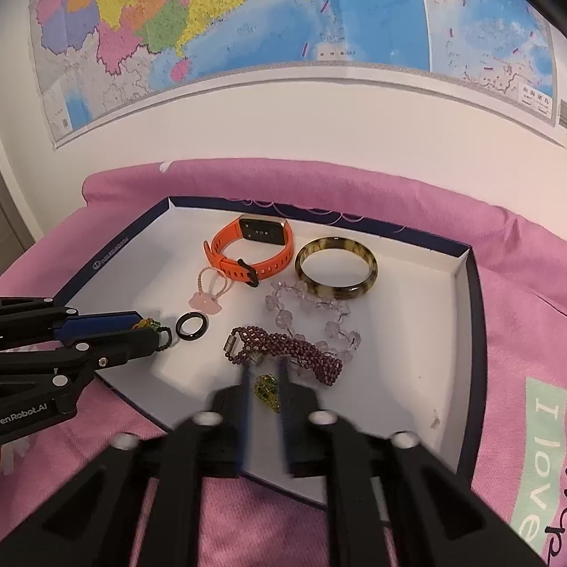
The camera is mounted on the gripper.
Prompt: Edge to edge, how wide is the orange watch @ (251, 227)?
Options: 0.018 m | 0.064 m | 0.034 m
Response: 0.064 m

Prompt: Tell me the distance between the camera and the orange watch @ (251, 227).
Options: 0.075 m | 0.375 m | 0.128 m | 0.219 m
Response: 0.219 m

